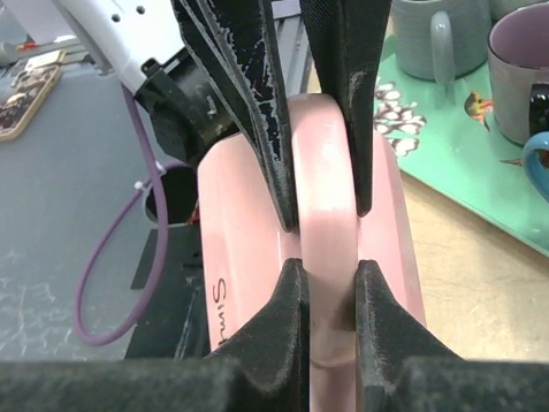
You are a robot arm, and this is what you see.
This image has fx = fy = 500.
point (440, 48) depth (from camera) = 430 mm
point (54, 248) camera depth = 530 mm
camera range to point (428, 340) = 82 mm
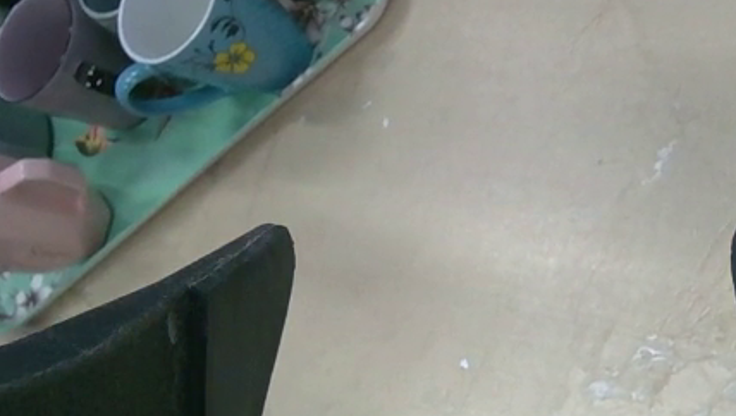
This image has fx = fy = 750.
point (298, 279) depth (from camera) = 516 mm
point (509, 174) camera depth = 438 mm
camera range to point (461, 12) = 480 mm
